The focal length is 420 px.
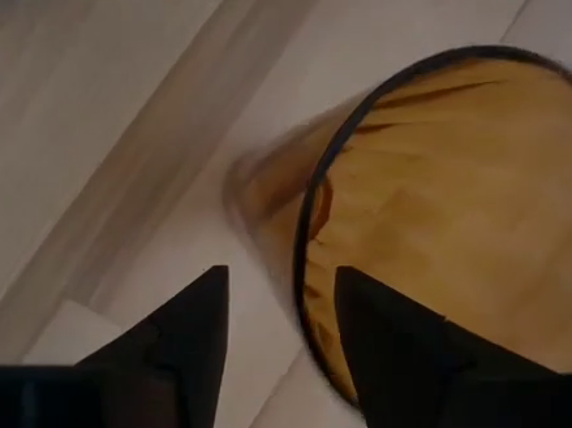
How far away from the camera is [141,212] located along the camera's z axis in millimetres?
222

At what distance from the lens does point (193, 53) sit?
22.2 cm

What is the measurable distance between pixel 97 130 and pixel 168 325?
12.9cm

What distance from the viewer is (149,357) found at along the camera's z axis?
0.060 metres

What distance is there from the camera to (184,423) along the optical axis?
0.060m

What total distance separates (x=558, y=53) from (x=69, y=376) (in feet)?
1.182

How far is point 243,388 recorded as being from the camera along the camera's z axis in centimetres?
25.3

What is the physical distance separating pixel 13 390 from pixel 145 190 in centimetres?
20.0

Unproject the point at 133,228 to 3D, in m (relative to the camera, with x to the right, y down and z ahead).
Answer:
(-0.083, 0.008, 0.222)

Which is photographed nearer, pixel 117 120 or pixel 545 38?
pixel 117 120

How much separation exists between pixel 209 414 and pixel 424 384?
0.039 metres

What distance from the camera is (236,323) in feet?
0.812

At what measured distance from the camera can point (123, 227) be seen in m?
0.220

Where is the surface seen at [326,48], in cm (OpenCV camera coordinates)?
(2.3, -9.6, 24.7)

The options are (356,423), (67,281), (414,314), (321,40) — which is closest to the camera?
(414,314)

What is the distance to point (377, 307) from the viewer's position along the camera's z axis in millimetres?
83

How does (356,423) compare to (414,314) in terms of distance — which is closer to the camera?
(414,314)

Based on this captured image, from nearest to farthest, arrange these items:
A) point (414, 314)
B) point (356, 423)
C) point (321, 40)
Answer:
point (414, 314) → point (321, 40) → point (356, 423)

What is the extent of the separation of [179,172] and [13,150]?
0.084 metres

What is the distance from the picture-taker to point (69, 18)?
0.162 meters

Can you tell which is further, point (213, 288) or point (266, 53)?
point (266, 53)

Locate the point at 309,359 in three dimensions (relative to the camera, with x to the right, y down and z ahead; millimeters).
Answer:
(14, 91, 266)

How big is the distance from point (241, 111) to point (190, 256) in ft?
0.284
